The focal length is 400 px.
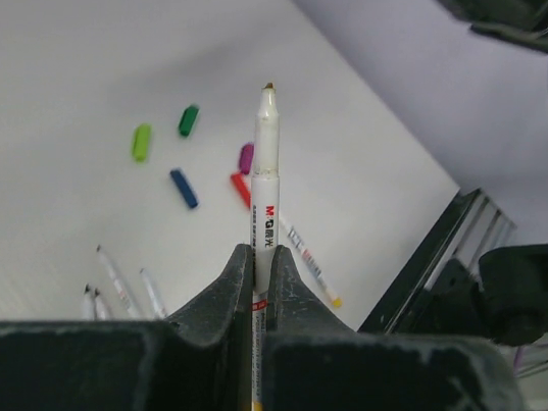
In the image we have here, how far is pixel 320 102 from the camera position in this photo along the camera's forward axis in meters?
0.580

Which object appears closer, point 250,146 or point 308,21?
point 250,146

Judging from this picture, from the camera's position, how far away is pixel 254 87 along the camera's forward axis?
1.731 ft

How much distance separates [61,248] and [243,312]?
284mm

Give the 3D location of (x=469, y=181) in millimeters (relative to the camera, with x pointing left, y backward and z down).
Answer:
(-337, -677, -42)

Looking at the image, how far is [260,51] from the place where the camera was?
0.573 metres

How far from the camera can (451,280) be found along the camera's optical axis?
1.663ft

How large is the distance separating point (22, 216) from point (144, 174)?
109 mm

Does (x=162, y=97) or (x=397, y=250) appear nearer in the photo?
(x=162, y=97)

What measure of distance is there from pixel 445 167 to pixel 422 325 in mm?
347

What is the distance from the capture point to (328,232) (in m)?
0.463

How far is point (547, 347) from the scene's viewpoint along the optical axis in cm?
66.3

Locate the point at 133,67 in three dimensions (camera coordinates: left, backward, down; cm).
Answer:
(15.6, -44.7, -15.3)

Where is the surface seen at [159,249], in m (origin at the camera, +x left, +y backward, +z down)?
(0.102, -0.358, 0.039)

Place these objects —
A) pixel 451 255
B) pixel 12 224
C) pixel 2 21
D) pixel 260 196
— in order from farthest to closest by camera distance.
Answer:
1. pixel 451 255
2. pixel 2 21
3. pixel 12 224
4. pixel 260 196

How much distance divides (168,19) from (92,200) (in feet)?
0.937

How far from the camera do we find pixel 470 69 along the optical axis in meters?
0.598

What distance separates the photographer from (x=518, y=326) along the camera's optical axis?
0.364m

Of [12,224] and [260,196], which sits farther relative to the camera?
[12,224]

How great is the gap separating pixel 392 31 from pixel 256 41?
231 mm

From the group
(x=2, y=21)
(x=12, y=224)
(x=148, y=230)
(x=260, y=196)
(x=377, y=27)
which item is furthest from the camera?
(x=377, y=27)

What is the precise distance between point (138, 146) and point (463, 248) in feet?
1.520

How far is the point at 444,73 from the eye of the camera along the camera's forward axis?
24.57 inches
